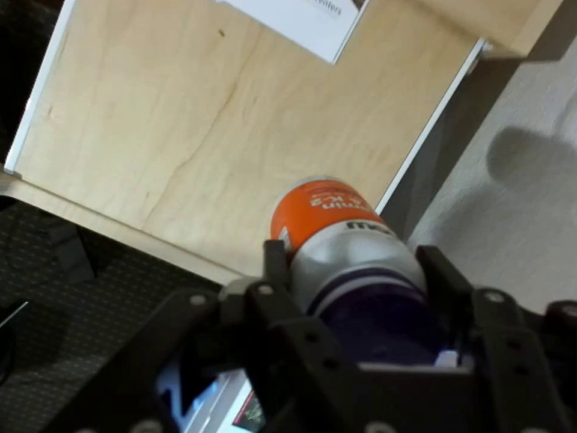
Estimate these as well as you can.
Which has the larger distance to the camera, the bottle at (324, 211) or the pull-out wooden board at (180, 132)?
The pull-out wooden board.
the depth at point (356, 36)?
0.411 meters from the camera.
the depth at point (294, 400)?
Close to 0.087 meters.
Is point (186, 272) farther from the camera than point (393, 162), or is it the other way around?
Point (186, 272), by depth.
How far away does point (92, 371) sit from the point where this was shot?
Approximately 1.281 meters.
